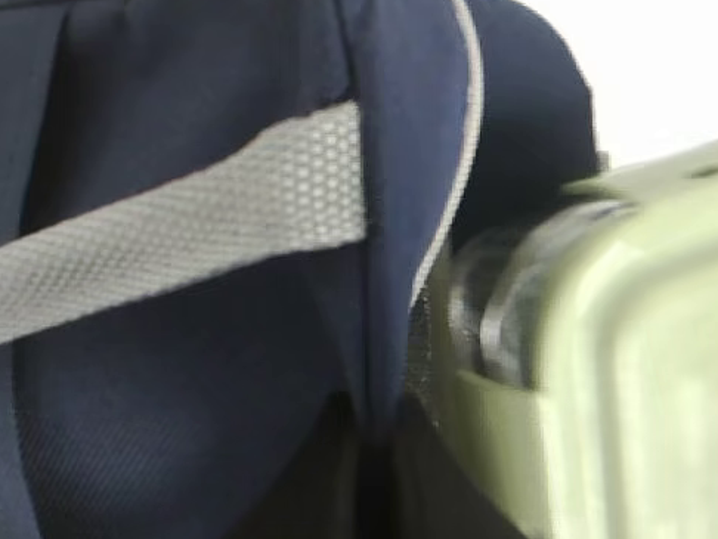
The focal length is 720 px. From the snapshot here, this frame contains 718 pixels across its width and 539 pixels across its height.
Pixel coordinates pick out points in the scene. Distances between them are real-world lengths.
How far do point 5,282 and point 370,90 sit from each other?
7.0 cm

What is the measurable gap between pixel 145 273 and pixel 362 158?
0.133 ft

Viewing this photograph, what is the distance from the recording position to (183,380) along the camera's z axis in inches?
5.38

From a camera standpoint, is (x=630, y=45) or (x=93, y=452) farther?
(x=630, y=45)

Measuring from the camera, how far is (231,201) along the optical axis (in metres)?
0.110

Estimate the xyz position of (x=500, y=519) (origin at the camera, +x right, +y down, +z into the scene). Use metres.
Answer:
(0.016, 0.028, 0.081)

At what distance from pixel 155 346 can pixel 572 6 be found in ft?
1.346

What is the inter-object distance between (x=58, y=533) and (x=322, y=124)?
9.6cm

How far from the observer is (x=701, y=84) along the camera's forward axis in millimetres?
532

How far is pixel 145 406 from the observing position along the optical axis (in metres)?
0.137

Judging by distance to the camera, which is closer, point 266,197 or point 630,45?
point 266,197

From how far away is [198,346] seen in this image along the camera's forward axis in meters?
0.135

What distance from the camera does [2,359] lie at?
0.449 ft

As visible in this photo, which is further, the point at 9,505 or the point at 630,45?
the point at 630,45

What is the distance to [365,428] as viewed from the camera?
104 mm

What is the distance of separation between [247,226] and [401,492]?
46mm

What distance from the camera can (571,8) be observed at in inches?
18.18

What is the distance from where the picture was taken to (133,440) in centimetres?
13.8

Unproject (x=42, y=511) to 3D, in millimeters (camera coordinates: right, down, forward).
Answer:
(-61, 47, 141)

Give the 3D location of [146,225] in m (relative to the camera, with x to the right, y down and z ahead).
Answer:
(-0.033, -0.007, 0.115)
